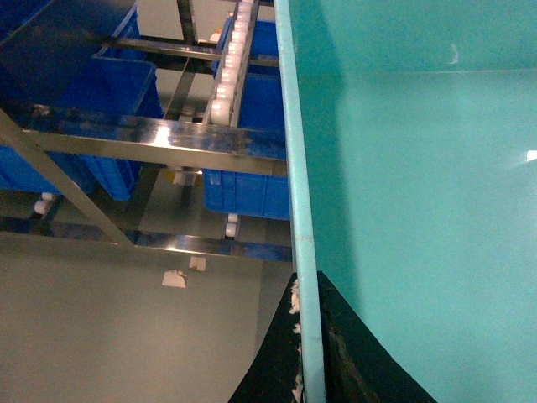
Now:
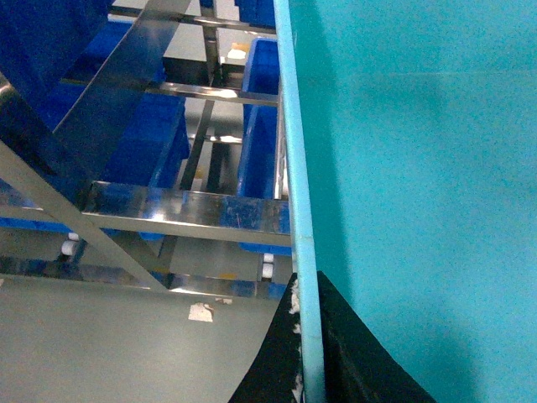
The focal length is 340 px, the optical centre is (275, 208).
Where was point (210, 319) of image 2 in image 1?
[183, 285]
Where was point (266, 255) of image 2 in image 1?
[230, 215]
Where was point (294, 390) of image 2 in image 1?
on the gripper
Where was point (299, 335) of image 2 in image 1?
on the gripper
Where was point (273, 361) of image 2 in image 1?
on the gripper
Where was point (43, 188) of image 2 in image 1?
out of view
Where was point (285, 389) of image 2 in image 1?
on the gripper
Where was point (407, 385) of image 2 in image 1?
on the gripper
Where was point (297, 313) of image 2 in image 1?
on the gripper
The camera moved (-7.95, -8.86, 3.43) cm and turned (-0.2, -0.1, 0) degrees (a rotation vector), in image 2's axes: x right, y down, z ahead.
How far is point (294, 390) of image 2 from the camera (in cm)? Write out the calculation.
Same point in image 1: it moves with the camera, so can't triangulate
Estimated depth ≈ 6.1 cm
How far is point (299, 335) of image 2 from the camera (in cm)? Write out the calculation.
Same point in image 1: it moves with the camera, so can't triangulate
Estimated depth ≈ 7.2 cm
